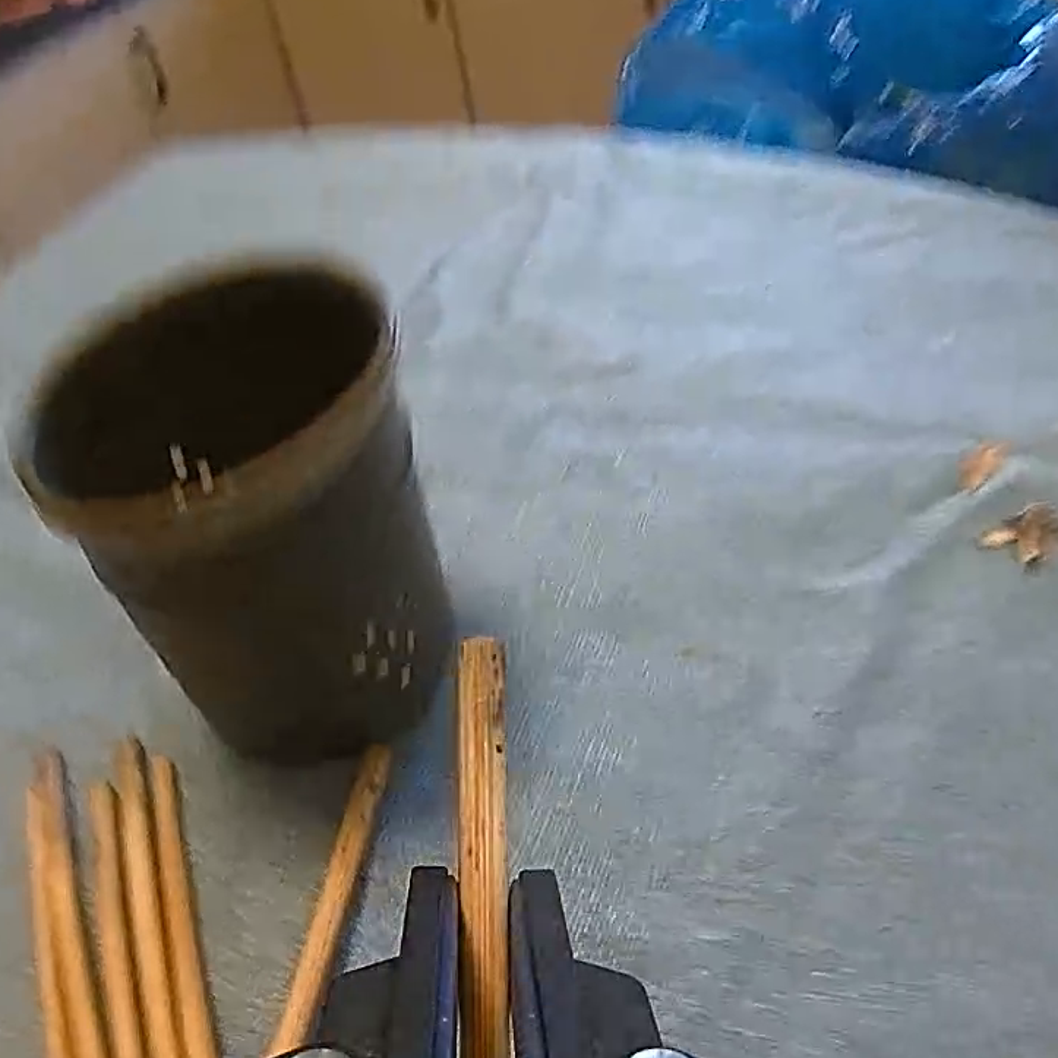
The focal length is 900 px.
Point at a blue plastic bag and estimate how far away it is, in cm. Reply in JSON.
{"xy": [846, 27], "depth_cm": 50.8}
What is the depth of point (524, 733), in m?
0.222
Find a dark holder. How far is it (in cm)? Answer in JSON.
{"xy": [220, 442], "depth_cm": 20.4}
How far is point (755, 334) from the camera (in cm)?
30.1
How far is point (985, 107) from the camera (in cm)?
36.9
